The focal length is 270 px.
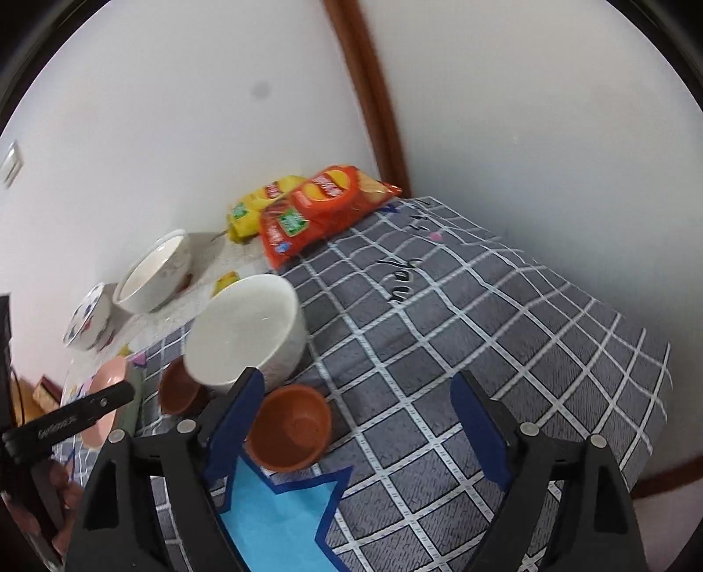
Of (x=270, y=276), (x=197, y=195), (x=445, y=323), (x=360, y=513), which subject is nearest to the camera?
(x=360, y=513)

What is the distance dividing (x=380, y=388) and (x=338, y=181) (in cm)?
28.1

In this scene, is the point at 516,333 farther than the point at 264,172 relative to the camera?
No

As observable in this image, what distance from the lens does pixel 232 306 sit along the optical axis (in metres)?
0.260

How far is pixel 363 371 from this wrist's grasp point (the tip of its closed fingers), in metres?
0.093

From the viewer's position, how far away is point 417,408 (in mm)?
185

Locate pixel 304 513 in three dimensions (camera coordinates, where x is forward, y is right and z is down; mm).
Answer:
(147, -38, 152)

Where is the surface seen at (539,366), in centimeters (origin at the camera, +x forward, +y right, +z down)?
(16.9, 13.9, 5.0)

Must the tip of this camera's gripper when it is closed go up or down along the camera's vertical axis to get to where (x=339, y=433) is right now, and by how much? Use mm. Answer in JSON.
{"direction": "down", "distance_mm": 64}

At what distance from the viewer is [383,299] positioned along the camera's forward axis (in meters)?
0.253

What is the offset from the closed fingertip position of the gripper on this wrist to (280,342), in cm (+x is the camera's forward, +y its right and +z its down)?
(6.1, -5.7, -0.6)

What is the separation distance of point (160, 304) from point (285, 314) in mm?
327

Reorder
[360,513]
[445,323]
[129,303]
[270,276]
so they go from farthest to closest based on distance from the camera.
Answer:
[129,303], [270,276], [445,323], [360,513]

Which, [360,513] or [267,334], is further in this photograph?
[267,334]

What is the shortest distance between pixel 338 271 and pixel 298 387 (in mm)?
154

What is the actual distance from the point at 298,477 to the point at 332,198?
323 millimetres

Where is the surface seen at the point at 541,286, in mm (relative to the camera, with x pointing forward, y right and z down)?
(228, 185, -14)

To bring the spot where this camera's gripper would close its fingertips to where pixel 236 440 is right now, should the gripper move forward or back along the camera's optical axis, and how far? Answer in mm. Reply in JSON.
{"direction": "back", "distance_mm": 54}

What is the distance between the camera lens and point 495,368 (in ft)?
0.606

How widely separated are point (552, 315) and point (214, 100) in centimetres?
62.0

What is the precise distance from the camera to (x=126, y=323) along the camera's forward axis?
15.89 inches

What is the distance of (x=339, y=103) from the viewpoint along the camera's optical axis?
46.5cm

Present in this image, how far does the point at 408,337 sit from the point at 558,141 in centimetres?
27.8

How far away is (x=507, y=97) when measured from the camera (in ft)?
0.736

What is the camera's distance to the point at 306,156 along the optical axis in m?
0.512

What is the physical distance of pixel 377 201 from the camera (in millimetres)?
359

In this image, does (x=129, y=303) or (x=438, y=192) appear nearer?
(x=129, y=303)
